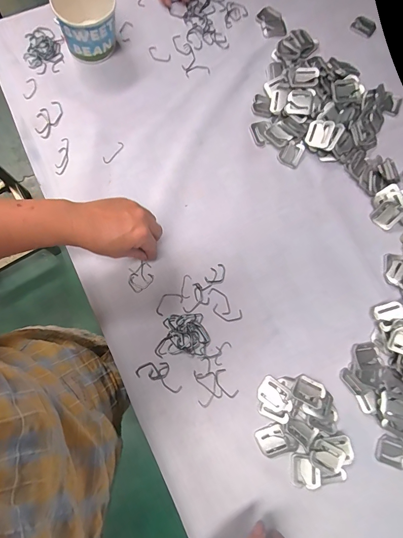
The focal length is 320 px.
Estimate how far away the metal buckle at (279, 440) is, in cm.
41.7
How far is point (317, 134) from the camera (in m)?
0.482
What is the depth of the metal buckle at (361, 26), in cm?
54.9
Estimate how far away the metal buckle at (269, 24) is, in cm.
54.7
